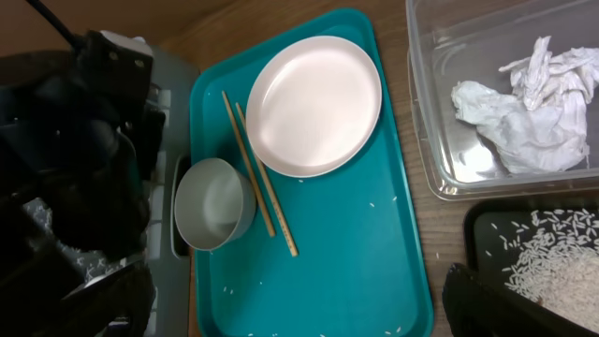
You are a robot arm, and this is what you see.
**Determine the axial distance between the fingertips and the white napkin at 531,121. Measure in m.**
about 0.181 metres

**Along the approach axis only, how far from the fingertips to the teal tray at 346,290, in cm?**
about 18.2 centimetres

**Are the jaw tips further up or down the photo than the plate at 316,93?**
down

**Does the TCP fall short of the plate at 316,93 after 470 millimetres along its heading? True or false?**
false

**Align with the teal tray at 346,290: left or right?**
right

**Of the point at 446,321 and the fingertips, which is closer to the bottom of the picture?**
the point at 446,321

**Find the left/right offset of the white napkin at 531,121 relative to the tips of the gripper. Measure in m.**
right by 0.200 metres

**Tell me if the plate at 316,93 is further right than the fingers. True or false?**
true

